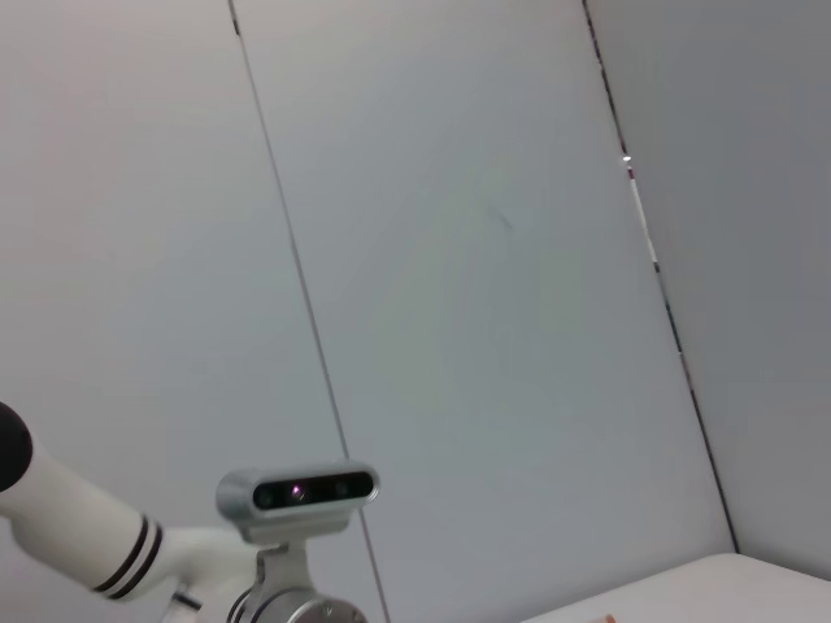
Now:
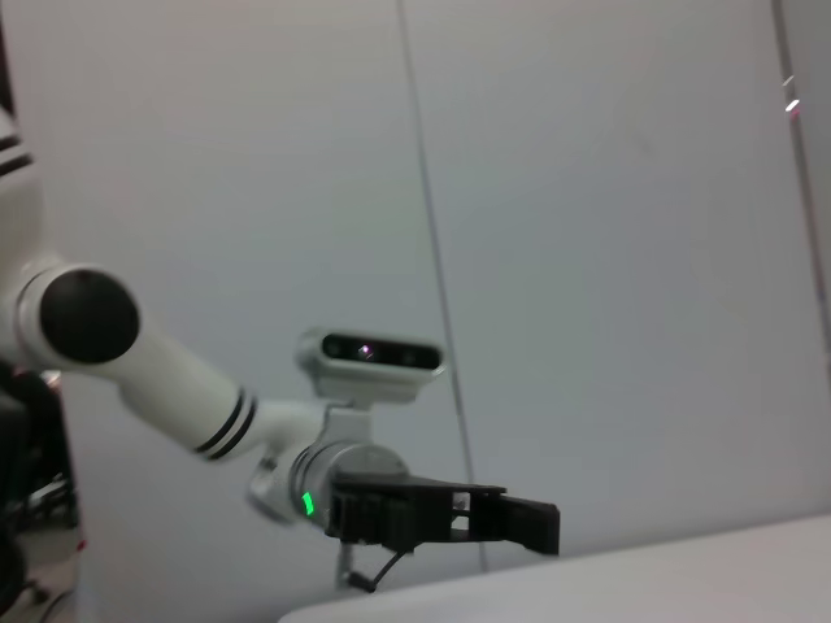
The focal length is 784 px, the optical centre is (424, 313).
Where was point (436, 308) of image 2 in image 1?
[325, 400]
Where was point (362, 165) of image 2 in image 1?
[237, 268]
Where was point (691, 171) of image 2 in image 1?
[548, 246]
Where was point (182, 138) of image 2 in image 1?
[47, 259]
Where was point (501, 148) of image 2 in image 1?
[372, 240]
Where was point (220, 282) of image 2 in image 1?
[98, 401]
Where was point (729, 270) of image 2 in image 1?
[594, 333]
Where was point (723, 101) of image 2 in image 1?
[569, 181]
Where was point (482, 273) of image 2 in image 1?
[366, 361]
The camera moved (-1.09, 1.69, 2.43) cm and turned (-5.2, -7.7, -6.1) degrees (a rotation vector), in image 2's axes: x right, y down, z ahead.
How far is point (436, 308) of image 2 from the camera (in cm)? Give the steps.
In image 1: (325, 400)
Lens distortion: small
Corrected for the turn = (325, 400) rotated by (5.2, 7.7, 6.1) degrees = (426, 323)
Parallax in y = 323 − 308 = 15 px
Pixels from centre = 323 − 313 = 10 px
Depth = (focal length × move down − pixels from centre × move ahead) / parallax = (784 × 1.69 − 10 × 2.43) / 15 = (1324.96 − 24.3) / 15 = 1300.66 / 15 = 86.7 cm
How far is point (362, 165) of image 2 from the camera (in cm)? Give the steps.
In image 1: (237, 268)
Lens distortion: small
Corrected for the turn = (237, 268) rotated by (5.2, 7.7, 6.1) degrees = (354, 184)
Parallax in y = 184 − 165 = 19 px
Pixels from centre = 184 − 313 = -129 px
Depth = (focal length × move down − pixels from centre × move ahead) / parallax = (784 × 1.69 − (-129) × 2.43) / 19 = (1324.96 − (-313.47)) / 19 = 1638.43 / 19 = 86.2 cm
